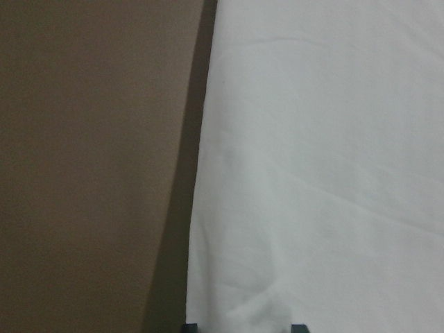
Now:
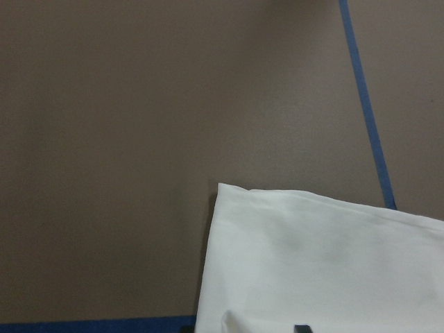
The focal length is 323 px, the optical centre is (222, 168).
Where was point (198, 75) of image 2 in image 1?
out of view
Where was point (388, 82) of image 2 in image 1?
out of view
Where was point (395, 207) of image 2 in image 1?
out of view
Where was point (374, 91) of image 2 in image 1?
out of view
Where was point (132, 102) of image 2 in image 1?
out of view
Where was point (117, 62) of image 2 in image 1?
out of view
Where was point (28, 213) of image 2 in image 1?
out of view
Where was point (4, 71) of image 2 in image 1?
out of view
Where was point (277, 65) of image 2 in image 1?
out of view
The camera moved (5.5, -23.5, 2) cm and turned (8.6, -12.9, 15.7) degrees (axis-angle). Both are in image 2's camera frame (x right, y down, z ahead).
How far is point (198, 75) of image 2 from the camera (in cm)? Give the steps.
Same point in image 1: out of view, so can't triangulate
Estimated depth ≈ 28.6 cm
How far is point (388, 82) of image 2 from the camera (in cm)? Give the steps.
Same point in image 1: out of view, so can't triangulate
Estimated depth ≈ 31.7 cm
